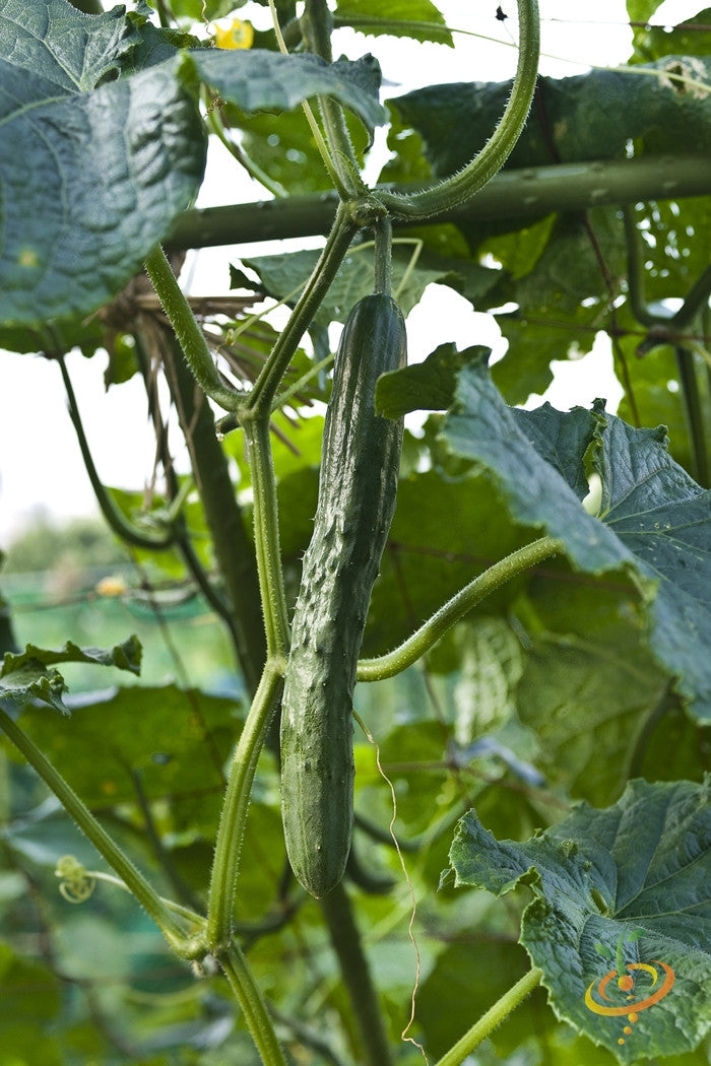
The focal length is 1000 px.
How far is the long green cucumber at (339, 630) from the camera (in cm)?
54.2
